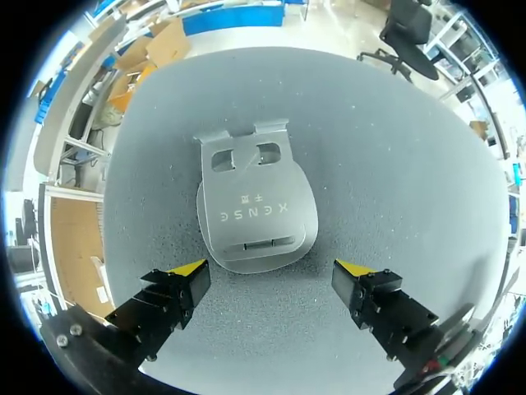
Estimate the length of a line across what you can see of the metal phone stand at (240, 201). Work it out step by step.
Actual size ≈ 8.5 cm
Edge pixels: (198, 210), (309, 187)
Size in the image = √((309 − 198)² + (210 − 187)²) = 113 px
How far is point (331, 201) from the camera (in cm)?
12.5
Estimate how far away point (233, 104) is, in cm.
13.0
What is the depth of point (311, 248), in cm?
12.2
